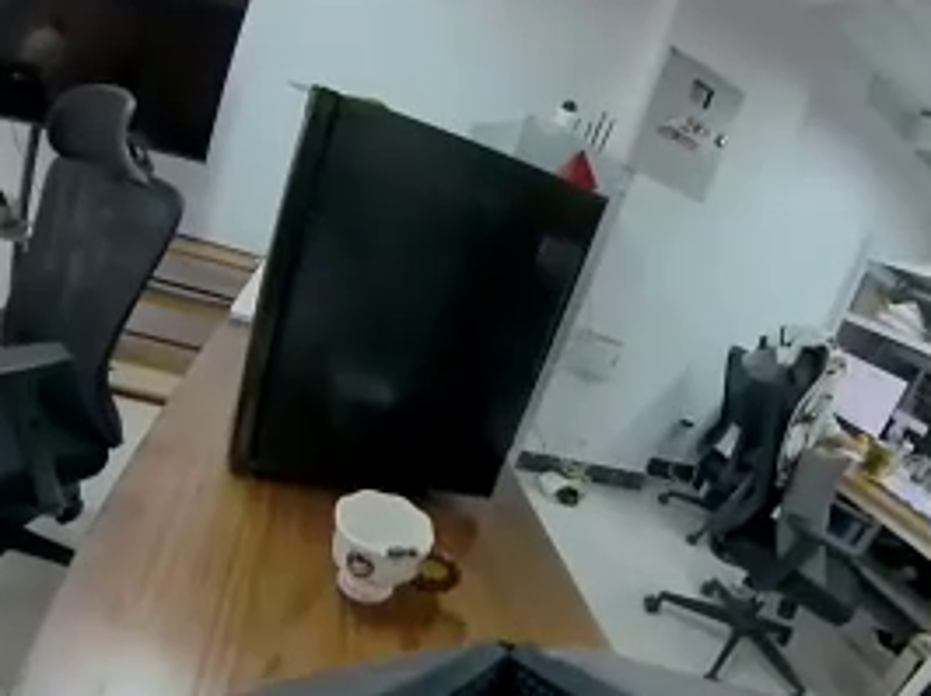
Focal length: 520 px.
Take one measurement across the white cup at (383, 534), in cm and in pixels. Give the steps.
True size ≈ 11.5 cm
Opposite edges: (383, 494), (383, 599)
Size in the image = 599 − 494 = 105 px
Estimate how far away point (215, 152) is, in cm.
188.6
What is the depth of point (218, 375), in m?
0.870
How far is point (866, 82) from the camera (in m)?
2.499
